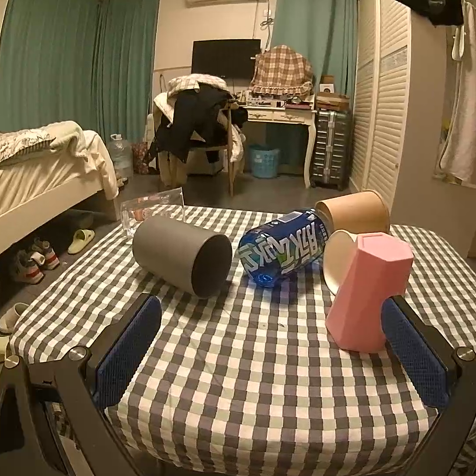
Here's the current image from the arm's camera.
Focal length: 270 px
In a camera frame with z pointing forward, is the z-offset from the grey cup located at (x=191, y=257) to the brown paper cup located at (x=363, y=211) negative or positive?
Positive

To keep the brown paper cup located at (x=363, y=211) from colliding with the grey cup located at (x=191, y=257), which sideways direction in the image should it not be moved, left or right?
Left

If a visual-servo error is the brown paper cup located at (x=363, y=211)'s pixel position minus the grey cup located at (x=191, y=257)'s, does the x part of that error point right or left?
Right

